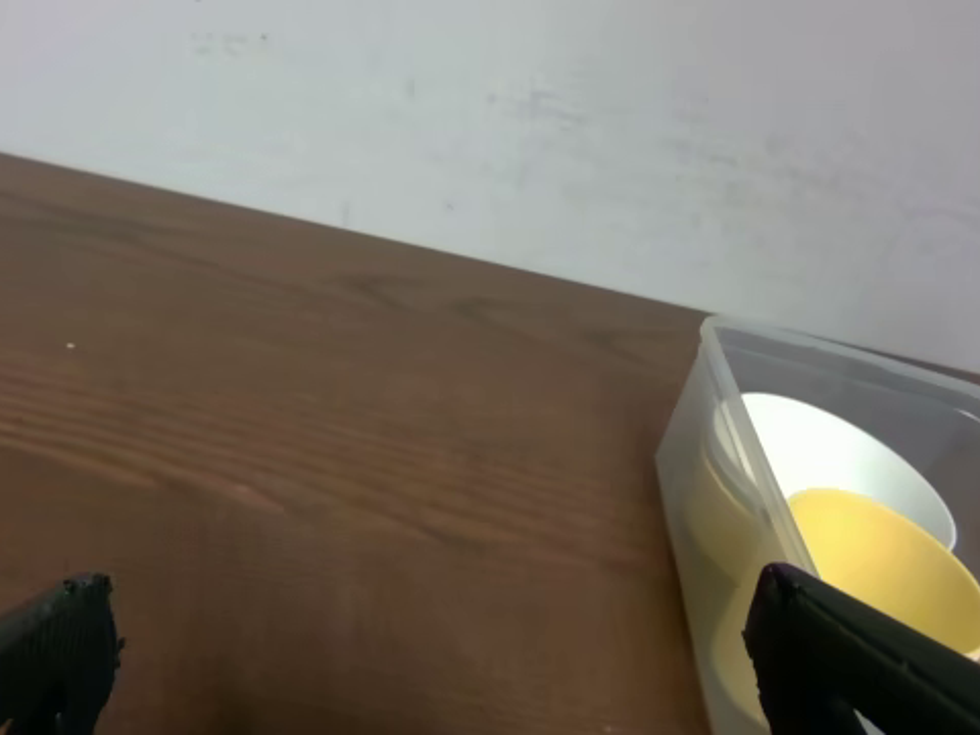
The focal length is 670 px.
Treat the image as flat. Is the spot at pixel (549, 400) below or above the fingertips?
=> above
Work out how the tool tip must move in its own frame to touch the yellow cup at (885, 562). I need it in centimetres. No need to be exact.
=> right 19 cm, then down 12 cm, then forward 13 cm
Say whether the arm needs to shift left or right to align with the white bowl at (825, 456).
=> right
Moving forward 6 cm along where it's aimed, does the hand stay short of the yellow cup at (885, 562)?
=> yep
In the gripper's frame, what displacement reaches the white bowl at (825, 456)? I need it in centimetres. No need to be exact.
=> right 23 cm, then down 14 cm, then forward 24 cm
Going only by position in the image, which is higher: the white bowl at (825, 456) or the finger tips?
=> the white bowl at (825, 456)
